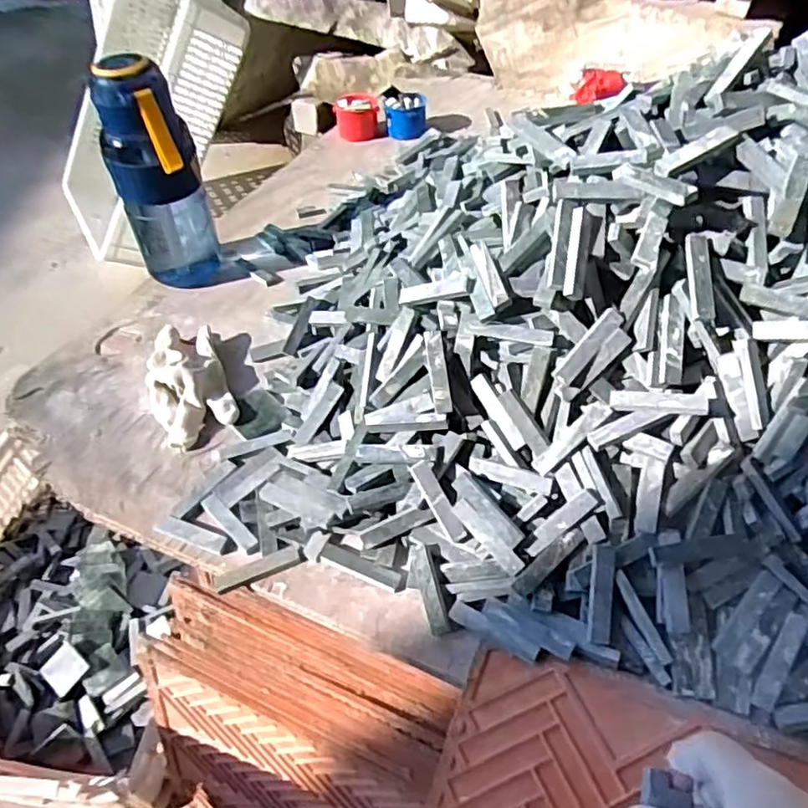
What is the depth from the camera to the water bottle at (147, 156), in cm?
62.1
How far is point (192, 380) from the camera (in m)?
0.56
